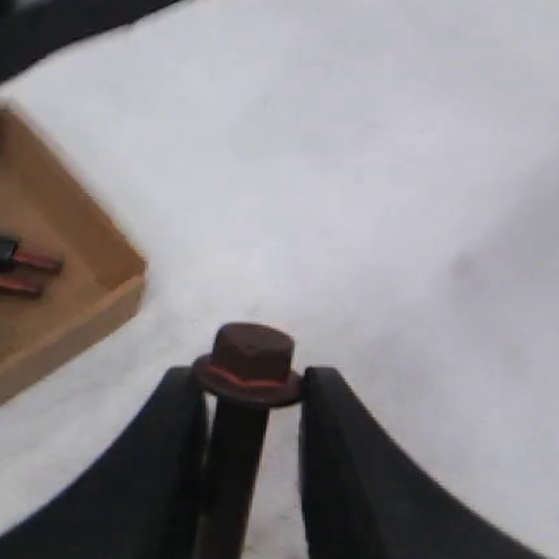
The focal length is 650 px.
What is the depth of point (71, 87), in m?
0.448
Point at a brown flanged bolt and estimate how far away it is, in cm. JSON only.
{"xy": [251, 378], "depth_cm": 10.7}
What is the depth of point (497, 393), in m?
0.367
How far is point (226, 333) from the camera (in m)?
0.111
